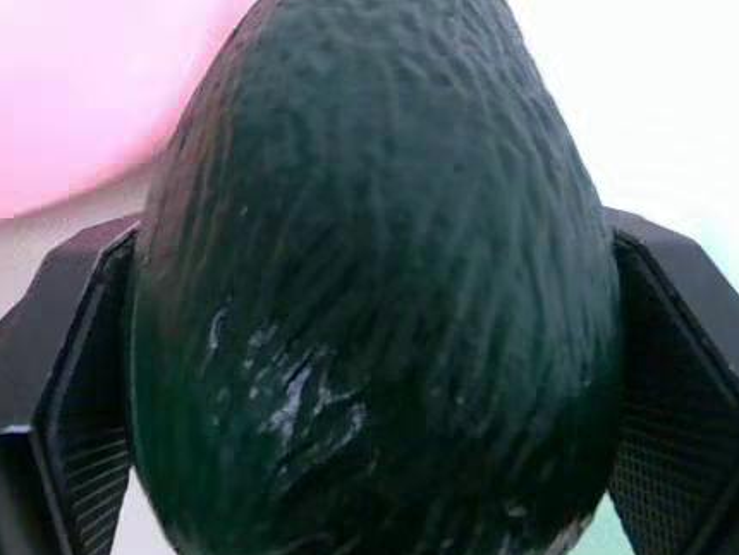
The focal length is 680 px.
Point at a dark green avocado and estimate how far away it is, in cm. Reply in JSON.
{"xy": [375, 332], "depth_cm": 5.5}
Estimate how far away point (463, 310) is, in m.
0.06
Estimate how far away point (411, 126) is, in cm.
6.0
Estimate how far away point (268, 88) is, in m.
0.07
